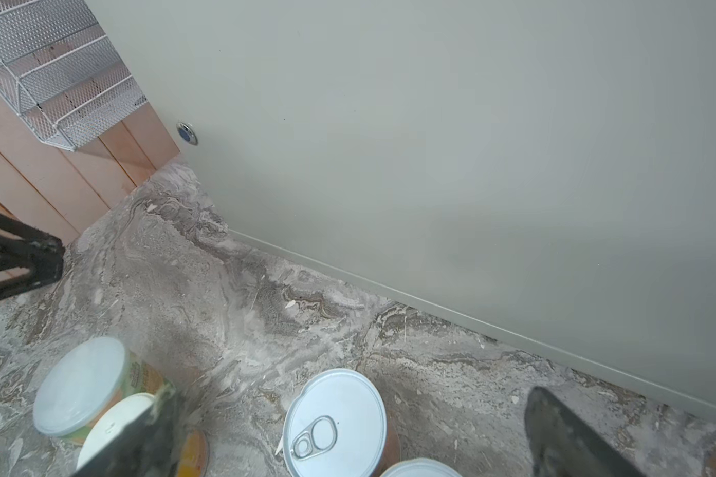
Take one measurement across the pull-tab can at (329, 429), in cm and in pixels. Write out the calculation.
True span ~ 7.7 cm
Edges: (293, 401), (383, 471)
Span in the image = sqrt((383 - 293)**2 + (471 - 401)**2) = 114 px
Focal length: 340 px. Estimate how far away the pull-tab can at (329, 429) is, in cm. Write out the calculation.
Distance from the camera = focal length * true span / span in the image = 340 * 7.7 / 114 = 23.0 cm
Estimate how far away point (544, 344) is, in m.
0.282
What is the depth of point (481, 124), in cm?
18.6
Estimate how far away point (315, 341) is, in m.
0.358
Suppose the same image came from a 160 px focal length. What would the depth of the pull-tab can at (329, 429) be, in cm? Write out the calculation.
Distance from the camera = focal length * true span / span in the image = 160 * 7.7 / 114 = 10.8 cm
